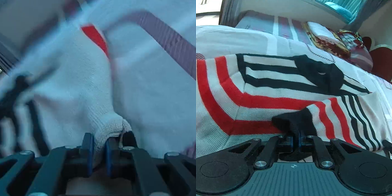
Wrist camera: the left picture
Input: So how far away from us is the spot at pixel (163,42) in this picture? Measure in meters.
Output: The spot at pixel (163,42) sits 0.203 m from the camera.
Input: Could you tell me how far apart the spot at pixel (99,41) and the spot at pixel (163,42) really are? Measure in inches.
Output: The segment joining the spot at pixel (99,41) and the spot at pixel (163,42) has a length of 2.8 in.
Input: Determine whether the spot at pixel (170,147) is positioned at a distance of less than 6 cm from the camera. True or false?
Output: false
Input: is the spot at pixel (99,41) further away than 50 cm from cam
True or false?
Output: false
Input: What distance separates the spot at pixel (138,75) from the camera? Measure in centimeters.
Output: The spot at pixel (138,75) lies at roughly 19.8 cm from the camera.
